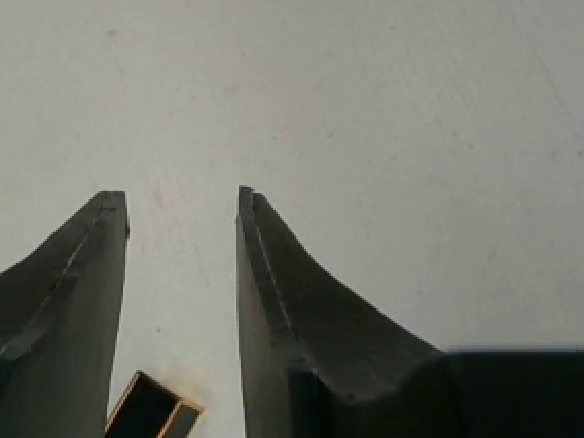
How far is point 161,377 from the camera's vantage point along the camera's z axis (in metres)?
0.333

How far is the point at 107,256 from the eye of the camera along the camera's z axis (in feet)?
0.406

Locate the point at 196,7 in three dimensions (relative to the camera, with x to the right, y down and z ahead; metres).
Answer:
(-0.049, -0.108, 0.400)

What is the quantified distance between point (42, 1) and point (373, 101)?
0.679 ft

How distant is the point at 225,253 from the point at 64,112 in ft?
0.403

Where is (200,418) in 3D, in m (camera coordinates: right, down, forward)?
(-0.036, 0.077, 0.322)

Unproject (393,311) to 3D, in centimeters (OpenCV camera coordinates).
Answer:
(3.8, 3.4, 31.7)

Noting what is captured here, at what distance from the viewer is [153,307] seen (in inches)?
13.60

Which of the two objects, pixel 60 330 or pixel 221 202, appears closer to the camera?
pixel 60 330

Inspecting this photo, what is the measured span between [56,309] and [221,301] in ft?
0.818

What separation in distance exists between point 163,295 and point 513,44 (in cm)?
18.2

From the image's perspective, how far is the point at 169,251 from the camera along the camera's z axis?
353 millimetres

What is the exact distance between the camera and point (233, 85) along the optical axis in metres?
0.376

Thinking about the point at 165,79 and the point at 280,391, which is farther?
the point at 165,79

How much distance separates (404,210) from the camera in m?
0.330

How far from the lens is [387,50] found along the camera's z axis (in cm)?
35.9

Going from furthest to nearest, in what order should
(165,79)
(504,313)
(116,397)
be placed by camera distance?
(165,79) > (116,397) > (504,313)

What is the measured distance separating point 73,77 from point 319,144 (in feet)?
0.471

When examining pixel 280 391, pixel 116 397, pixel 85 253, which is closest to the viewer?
pixel 280 391

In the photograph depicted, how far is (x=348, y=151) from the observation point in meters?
0.347

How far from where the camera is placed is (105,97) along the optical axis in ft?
1.296

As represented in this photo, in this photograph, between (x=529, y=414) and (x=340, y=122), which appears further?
(x=340, y=122)

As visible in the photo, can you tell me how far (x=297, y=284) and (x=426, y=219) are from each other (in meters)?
0.231
